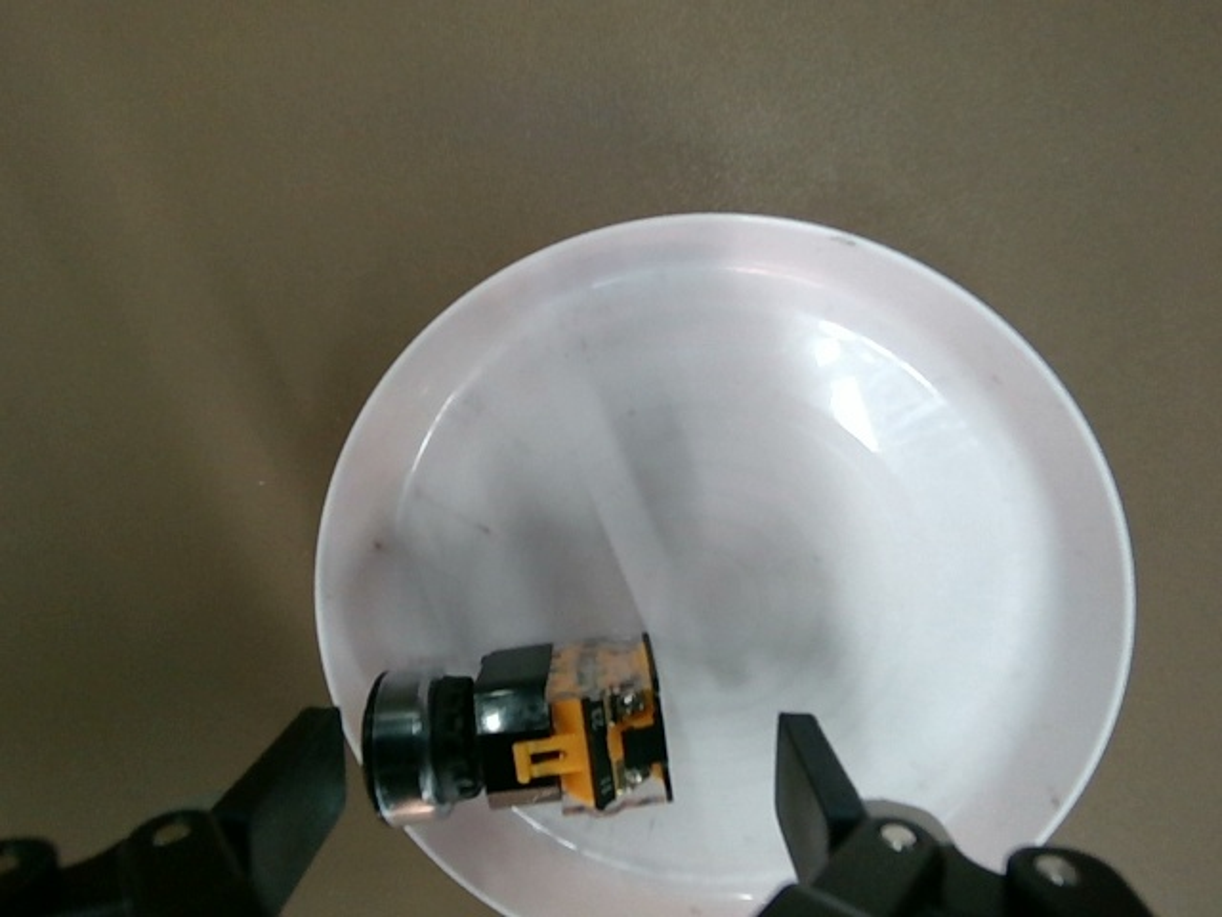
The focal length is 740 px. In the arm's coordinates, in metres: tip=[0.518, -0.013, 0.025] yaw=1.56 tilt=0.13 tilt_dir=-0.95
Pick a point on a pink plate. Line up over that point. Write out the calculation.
Pink plate: pixel (860, 497)
Going straight down, the gripper lands at: (566, 730)
Error right in the picture ≈ 0.067 m
Error up in the picture ≈ 0.047 m
Picture right, in the arm's axes = (cos(yaw), sin(yaw)) = (cos(1.56), sin(1.56)) = (0.011, 1.000)
Picture up, in the arm's axes = (-sin(yaw), cos(yaw)) = (-1.000, 0.011)
Move = error right · picture right + error up · picture up = 0.067 · (0.011, 1.000) + 0.047 · (-1.000, 0.011) = (-0.046, 0.068) m
New position = tip + move = (0.518, -0.013) + (-0.046, 0.068) = (0.472, 0.055) m
Length of the move = √((-0.046)² + 0.068²) = 0.082 m
Lined up to begin with (within 0.02 m)? 0.082 ≥ 0.02, so no
